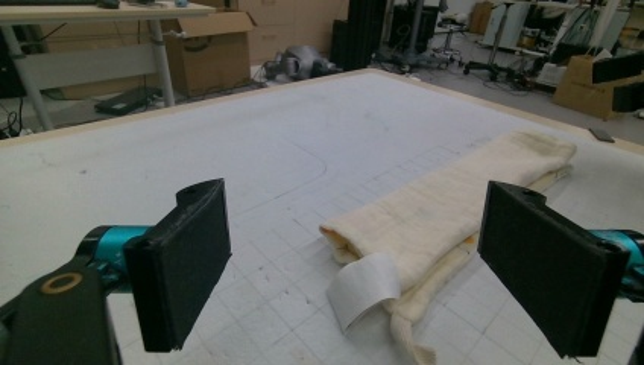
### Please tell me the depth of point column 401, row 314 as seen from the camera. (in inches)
7.2 in

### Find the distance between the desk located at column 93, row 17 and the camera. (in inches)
45.6 in

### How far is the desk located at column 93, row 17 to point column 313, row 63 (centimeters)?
161.3 cm

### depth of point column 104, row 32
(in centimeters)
208.1 cm

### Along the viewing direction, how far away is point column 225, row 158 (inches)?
13.0 in

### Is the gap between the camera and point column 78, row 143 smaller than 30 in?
Yes

